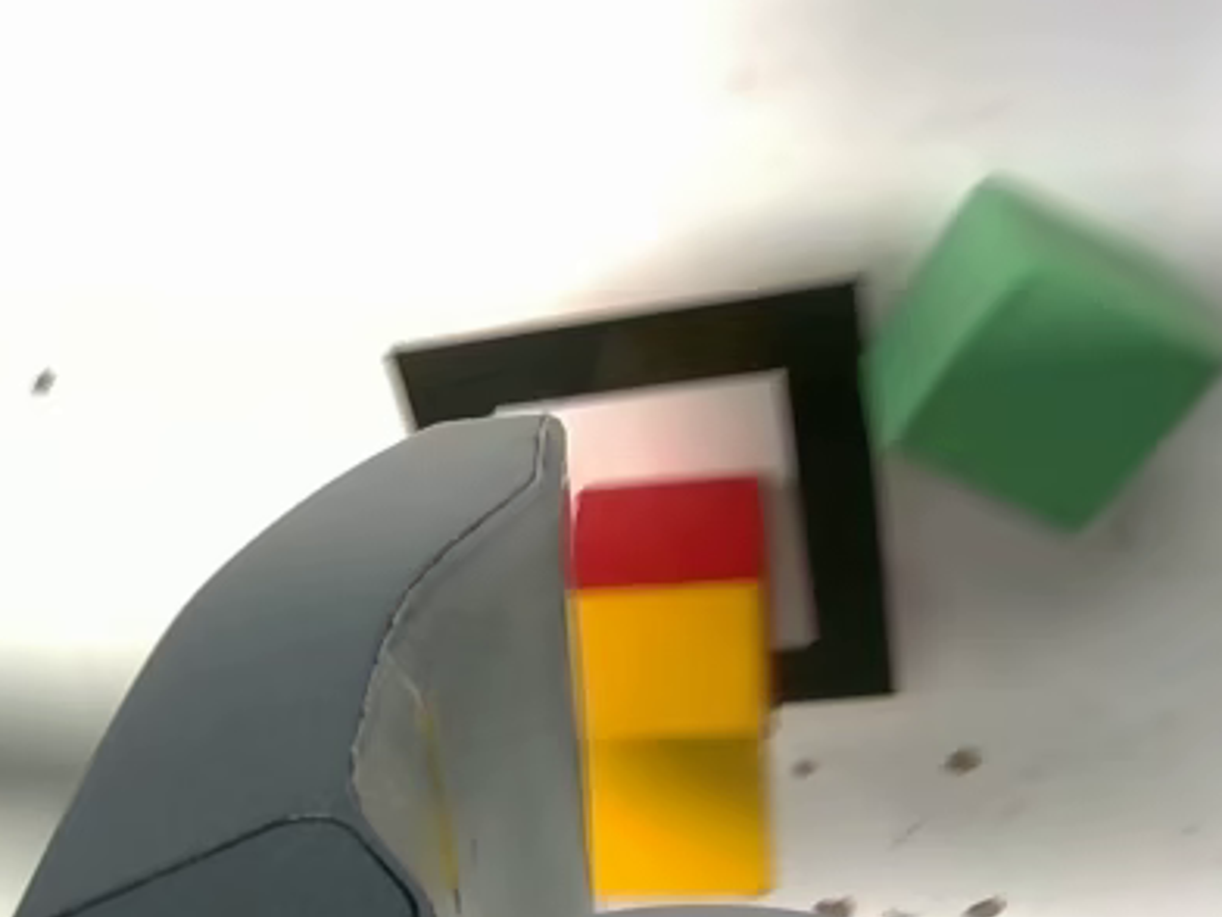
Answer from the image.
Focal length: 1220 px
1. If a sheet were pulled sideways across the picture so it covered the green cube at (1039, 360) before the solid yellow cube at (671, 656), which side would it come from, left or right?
right
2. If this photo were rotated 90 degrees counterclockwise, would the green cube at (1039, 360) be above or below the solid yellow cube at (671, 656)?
above
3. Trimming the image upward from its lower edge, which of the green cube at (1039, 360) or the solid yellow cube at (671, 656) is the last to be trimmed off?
the green cube
